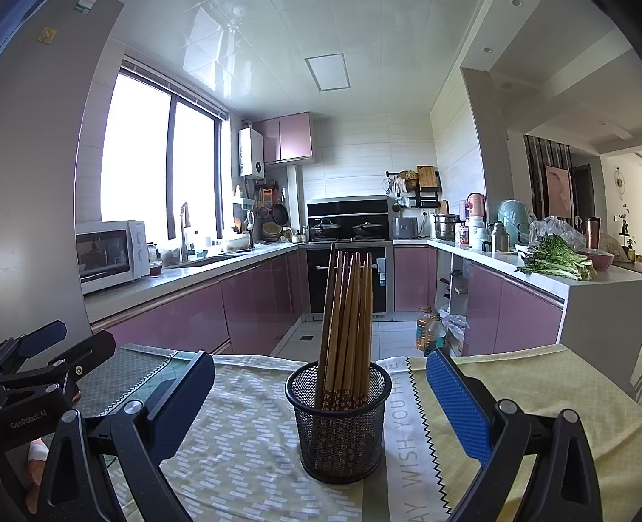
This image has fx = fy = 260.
- Looking at this photo, would you say the spot at [417, 142] is nearer to the camera than the spot at [257, 451]? True or false?
- false
- camera-to-spot at [470, 304] minus camera-to-spot at [346, 427] in m?
- 1.10 m
- Please report the distance between the lens and the spot at [230, 480]. Give it in m.
- 0.17 m
- I'd like the distance from the camera to the spot at [269, 174]. Give it in m.
- 3.00 m
- How far back from the lens is the spot at [292, 339] in m?
- 2.23 m
